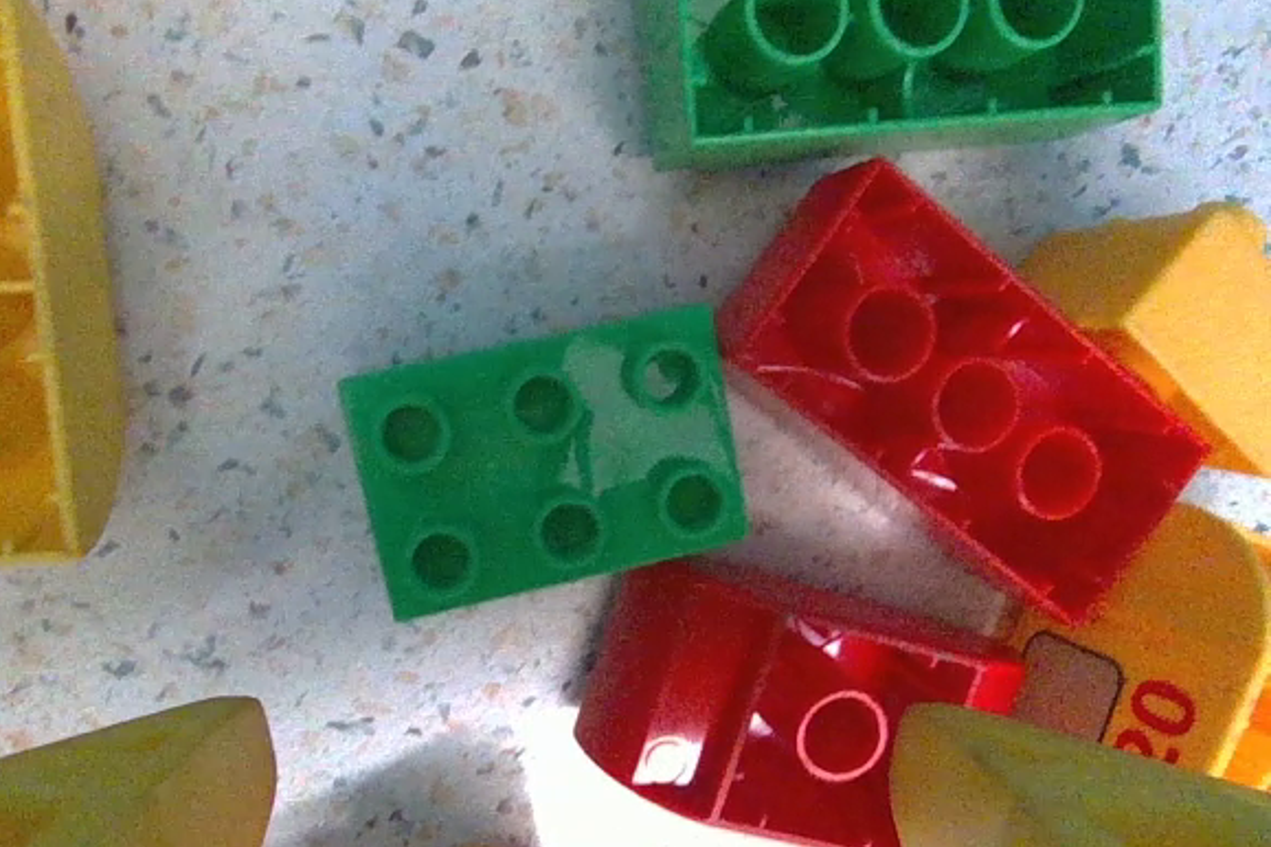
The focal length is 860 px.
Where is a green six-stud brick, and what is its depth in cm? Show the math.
Location: (543, 488)
Opposite edges: (366, 500), (730, 419)
Size in pixels = sqrt((730 - 366)^2 + (500 - 419)^2) = 373 px
True size: about 4.7 cm
Distance = focal length * true size / size in pixels = 860 * 4.7 / 373 = 10.8 cm
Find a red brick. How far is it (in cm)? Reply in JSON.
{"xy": [962, 420], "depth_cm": 11.7}
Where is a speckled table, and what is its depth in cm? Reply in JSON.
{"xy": [308, 152], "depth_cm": 11.8}
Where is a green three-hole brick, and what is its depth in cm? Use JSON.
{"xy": [898, 20], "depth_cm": 11.4}
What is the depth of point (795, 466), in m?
0.13
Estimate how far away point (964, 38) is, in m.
0.11
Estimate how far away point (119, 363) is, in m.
0.12
